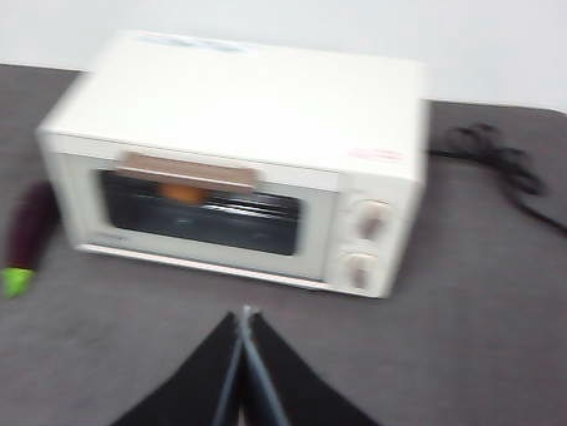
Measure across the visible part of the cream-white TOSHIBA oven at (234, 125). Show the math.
Physical size ≈ 26.3 cm
Edge pixels: (216, 271), (245, 44)
Apparent size = √((245 − 216)² + (271 − 44)²) = 229 px
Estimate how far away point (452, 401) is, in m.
0.574
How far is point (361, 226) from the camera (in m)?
0.546
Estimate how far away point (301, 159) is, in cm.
51.5
